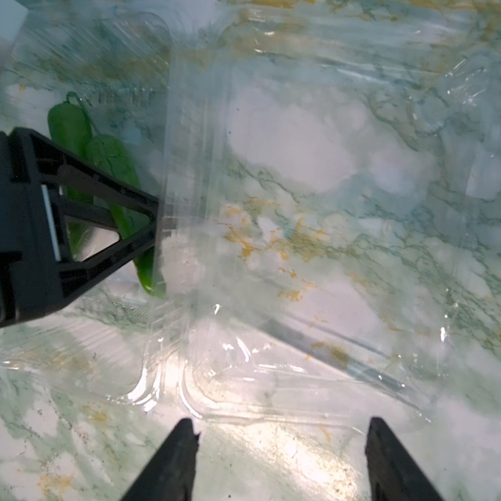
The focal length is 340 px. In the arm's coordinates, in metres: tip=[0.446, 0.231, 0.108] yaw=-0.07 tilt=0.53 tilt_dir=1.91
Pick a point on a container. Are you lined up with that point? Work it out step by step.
Container: at (298, 128)
Where the gripper would land: (309, 348)
Error right in the picture ≈ -0.007 m
Error up in the picture ≈ 0.111 m
Picture right, in the arm's axes = (cos(yaw), sin(yaw)) = (cos(-0.07), sin(-0.07)) = (0.998, -0.070)
Picture up, in the arm's axes = (-sin(yaw), cos(yaw)) = (0.070, 0.998)
Move = error right × picture right + error up × picture up = -0.007 × (0.998, -0.070) + 0.111 × (0.070, 0.998) = (0.001, 0.111) m
Target = tip + move = (0.446, 0.231) + (0.001, 0.111) = (0.447, 0.342) m
Length of the move = √(0.001² + 0.111²) = 0.111 m
Lined up (within 0.02 m)? 0.111 ≥ 0.02, so no
